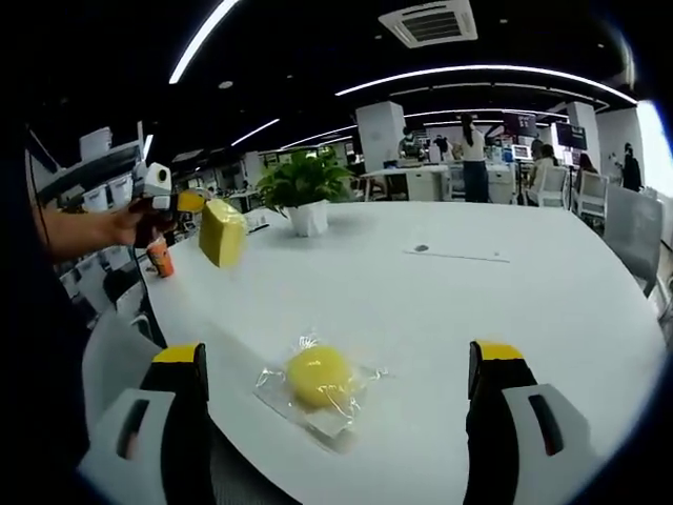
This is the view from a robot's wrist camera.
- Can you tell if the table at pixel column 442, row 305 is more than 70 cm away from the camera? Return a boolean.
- False
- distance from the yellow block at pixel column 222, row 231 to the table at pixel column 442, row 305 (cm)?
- The distance of the yellow block at pixel column 222, row 231 from the table at pixel column 442, row 305 is about 37.7 cm.
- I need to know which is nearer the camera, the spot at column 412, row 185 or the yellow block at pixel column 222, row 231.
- In the comparison between the spot at column 412, row 185 and the yellow block at pixel column 222, row 231, the closer to the camera is the yellow block at pixel column 222, row 231.
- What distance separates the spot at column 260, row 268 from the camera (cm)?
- Along the camera's viewing axis, the spot at column 260, row 268 is 66.0 cm out.
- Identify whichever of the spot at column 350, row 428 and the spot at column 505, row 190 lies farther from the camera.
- In this photo, of the spot at column 350, row 428 and the spot at column 505, row 190, the more distant one is the spot at column 505, row 190.
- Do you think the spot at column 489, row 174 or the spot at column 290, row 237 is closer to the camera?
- From the camera's viewpoint, the closer of the spot at column 489, row 174 and the spot at column 290, row 237 is the spot at column 290, row 237.
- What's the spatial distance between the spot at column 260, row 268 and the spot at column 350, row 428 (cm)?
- Measured point to point, the spot at column 260, row 268 and the spot at column 350, row 428 are 55.4 cm apart.
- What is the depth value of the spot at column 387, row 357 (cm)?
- Looking through the camera, the spot at column 387, row 357 is about 28.4 cm away.
